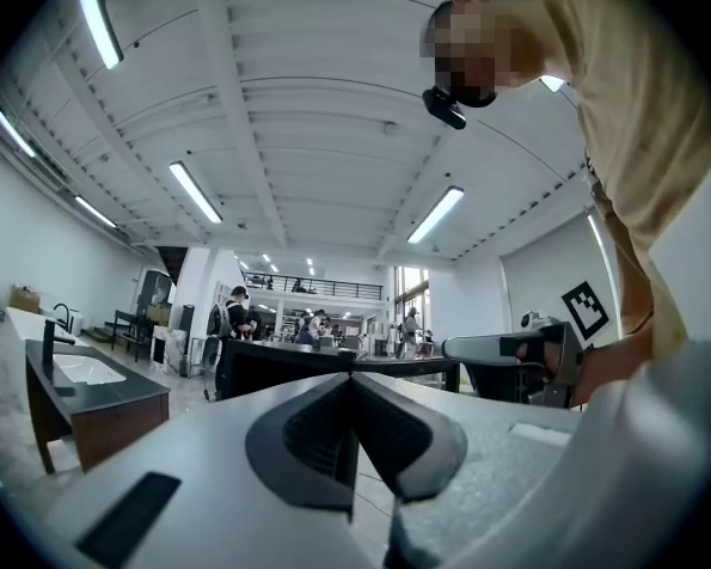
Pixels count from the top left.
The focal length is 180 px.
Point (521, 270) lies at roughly 261.8 centimetres from the camera.
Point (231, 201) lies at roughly 241.9 centimetres from the camera.
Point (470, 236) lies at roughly 311.5 centimetres from the camera.
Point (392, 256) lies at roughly 389.0 centimetres from the camera.
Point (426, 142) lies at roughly 152.7 centimetres from the camera.
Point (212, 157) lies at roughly 159.5 centimetres from the camera.
